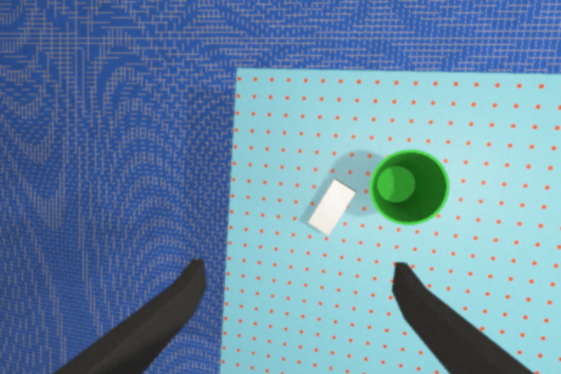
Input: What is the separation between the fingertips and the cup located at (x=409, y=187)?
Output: roughly 0.339 meters
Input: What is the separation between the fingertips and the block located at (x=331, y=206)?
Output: roughly 0.294 meters
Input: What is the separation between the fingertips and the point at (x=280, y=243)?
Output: roughly 0.344 meters
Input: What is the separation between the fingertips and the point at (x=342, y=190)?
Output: roughly 0.295 meters
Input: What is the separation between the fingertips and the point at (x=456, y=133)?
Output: roughly 0.374 meters
